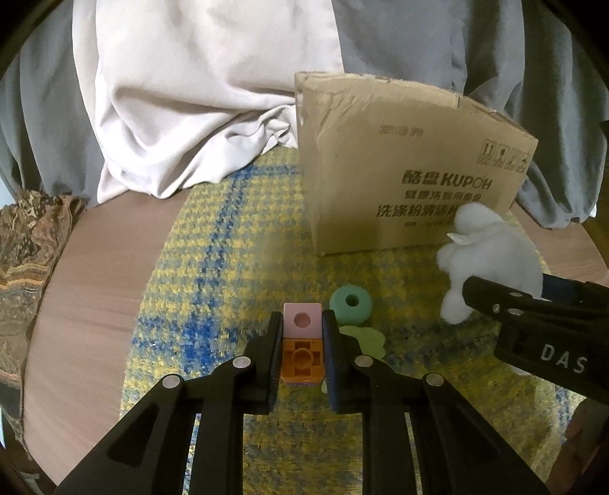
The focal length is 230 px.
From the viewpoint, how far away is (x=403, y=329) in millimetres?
174

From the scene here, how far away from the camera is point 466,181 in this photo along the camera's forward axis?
16.0 cm

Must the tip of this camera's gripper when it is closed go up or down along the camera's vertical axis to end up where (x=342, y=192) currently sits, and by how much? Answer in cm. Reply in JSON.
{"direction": "up", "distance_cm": 8.4}

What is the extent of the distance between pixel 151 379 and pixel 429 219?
289 mm

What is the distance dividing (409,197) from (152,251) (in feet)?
0.94

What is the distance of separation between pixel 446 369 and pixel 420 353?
1.14 inches

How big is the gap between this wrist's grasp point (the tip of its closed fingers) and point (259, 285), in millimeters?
89

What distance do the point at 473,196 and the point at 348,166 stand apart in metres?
0.13

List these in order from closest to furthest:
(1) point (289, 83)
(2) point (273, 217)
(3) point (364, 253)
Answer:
(3) point (364, 253) < (2) point (273, 217) < (1) point (289, 83)

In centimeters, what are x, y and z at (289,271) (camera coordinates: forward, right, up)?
(21.9, -1.2, -1.2)

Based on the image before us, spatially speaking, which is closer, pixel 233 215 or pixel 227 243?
pixel 227 243

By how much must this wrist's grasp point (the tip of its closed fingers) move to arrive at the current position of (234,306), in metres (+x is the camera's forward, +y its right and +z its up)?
(0.066, -0.058, -0.007)

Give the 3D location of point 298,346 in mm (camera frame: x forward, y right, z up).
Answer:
(104, -1, -41)

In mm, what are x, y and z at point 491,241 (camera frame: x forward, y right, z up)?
(107, 114, 10)

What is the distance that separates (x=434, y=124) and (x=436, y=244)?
0.14 metres

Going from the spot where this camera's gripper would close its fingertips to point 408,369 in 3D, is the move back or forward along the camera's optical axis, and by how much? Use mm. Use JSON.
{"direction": "forward", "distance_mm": 22}

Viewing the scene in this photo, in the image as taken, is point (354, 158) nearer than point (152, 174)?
Yes

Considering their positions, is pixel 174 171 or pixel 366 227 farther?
pixel 174 171

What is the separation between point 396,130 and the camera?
0.13 metres

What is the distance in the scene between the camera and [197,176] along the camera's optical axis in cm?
32.9

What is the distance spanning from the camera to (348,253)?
9.01 inches

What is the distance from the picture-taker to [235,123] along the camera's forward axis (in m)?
0.34

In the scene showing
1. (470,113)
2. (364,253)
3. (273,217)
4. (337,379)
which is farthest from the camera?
(273,217)

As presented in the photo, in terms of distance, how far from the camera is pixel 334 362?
0.08 m

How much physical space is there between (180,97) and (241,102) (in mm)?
104

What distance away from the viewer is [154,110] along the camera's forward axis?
0.803 feet

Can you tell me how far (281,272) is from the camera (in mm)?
219
